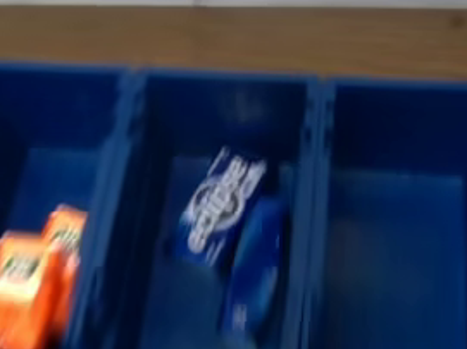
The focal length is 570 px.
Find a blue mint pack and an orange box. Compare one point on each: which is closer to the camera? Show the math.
Blue mint pack: at (228, 193), depth ~ 32.6 cm
Orange box: at (12, 329), depth ~ 29.2 cm
Comparison: 29.2 < 32.6
Closer to the camera: orange box
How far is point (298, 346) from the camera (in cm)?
23.8
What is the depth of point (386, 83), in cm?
28.3
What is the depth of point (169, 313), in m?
0.330
